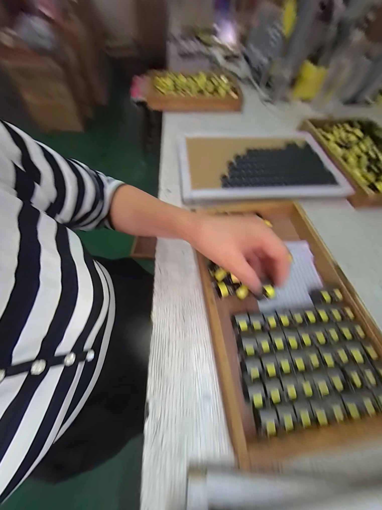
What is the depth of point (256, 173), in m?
0.412
